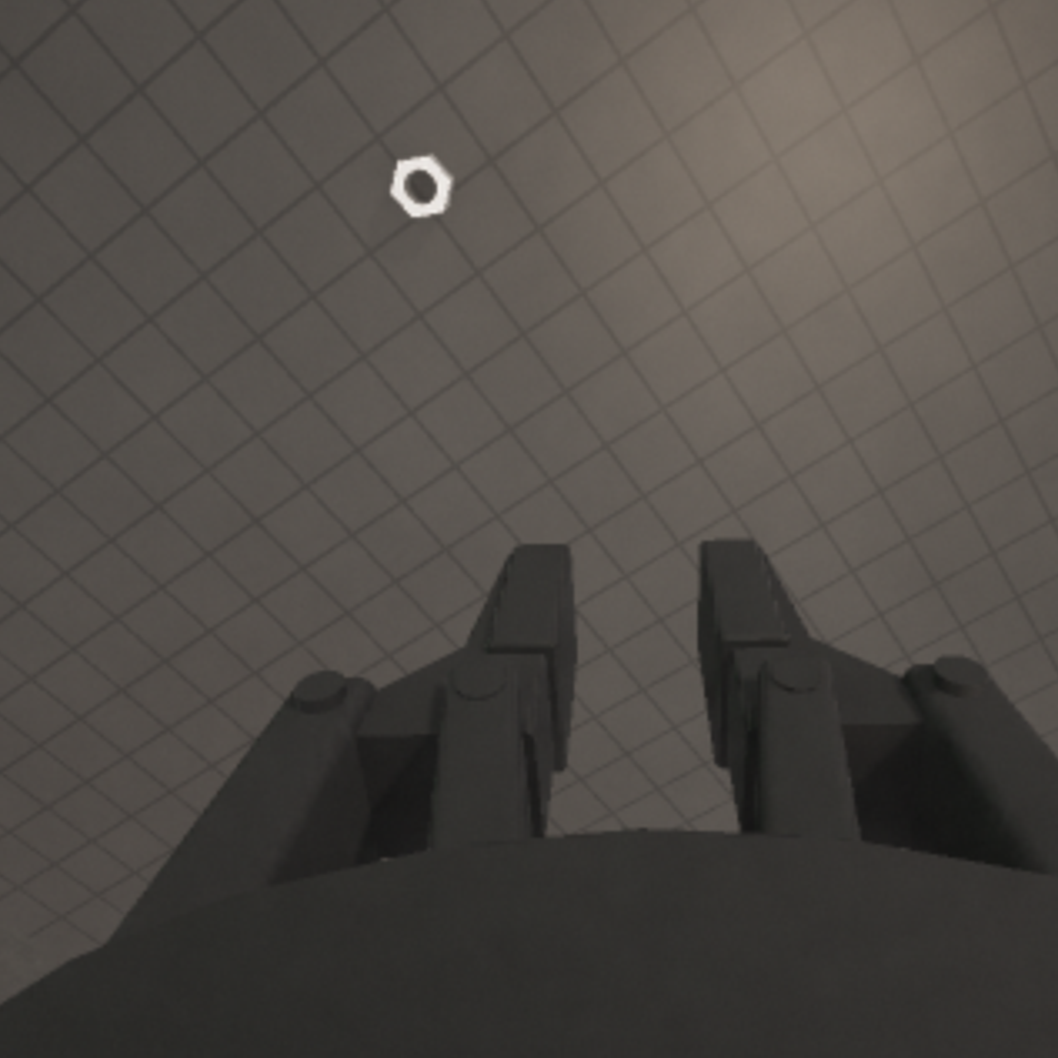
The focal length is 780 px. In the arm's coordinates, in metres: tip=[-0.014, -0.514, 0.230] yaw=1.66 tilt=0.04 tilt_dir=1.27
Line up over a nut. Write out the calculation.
Nut: at (405, 185)
Going straight down, the gripper lands at: (609, 293)
Offset right in the picture ≈ -0.073 m
Offset up in the picture ≈ 0.043 m
Picture right, in the arm's axes = (cos(yaw), sin(yaw)) = (cos(1.66), sin(1.66)) = (-0.089, 0.996)
Picture up, in the arm's axes = (-sin(yaw), cos(yaw)) = (-0.996, -0.089)
Move = offset right × picture right + offset up × picture up = -0.073 × (-0.089, 0.996) + 0.043 × (-0.996, -0.089) = (-0.036, -0.077) m
Target = tip + move = (-0.014, -0.514) + (-0.036, -0.077) = (-0.050, -0.591) m
Distance to move = √((-0.036)² + (-0.077)²) = 0.085 m
Lined up before moving (within 0.02 m)? 0.085 ≥ 0.02, so no
